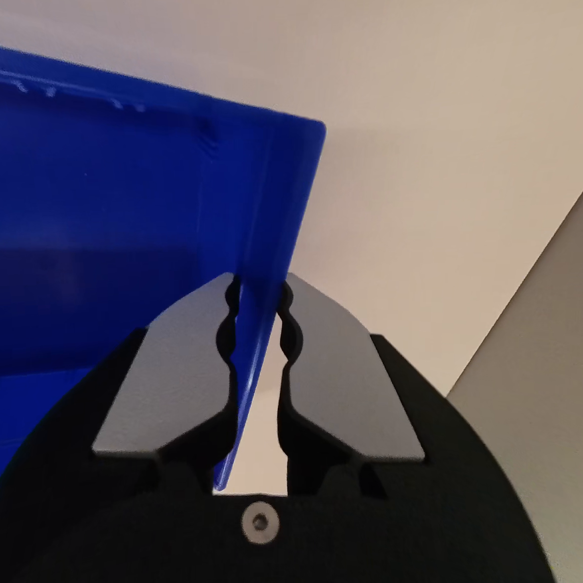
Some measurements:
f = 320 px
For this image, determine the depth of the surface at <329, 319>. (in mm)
~99mm
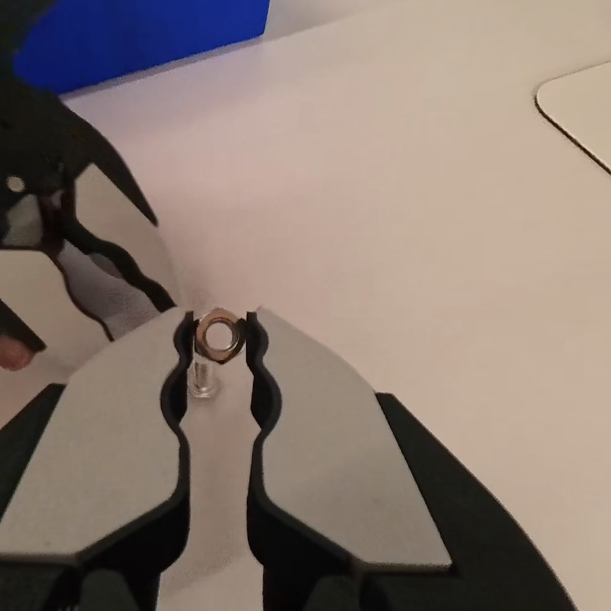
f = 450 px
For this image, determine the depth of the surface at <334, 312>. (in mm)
~263mm
